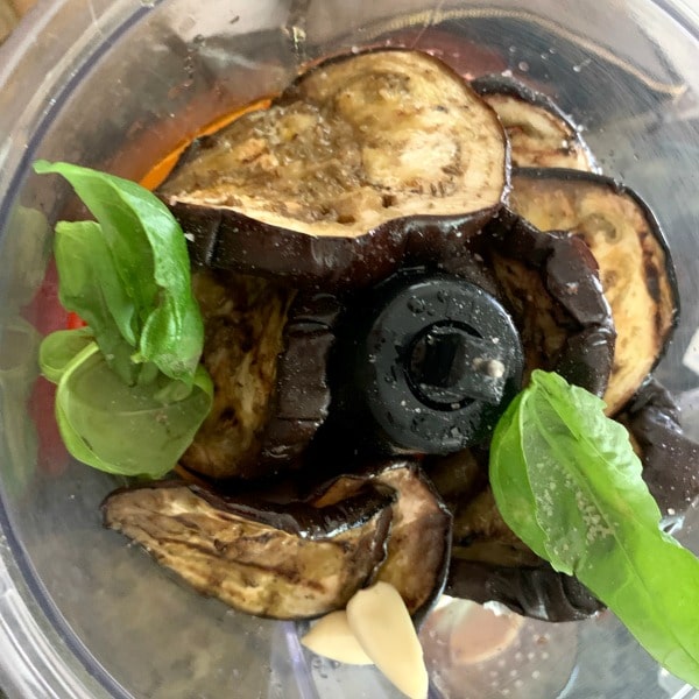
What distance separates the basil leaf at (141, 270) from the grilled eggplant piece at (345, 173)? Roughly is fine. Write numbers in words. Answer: Fifty-six millimetres
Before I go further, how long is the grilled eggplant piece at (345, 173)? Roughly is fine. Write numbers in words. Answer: Eighty-two millimetres
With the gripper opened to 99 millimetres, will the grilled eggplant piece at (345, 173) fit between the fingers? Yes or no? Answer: Yes
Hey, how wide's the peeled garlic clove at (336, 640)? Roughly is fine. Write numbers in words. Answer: Thirteen millimetres
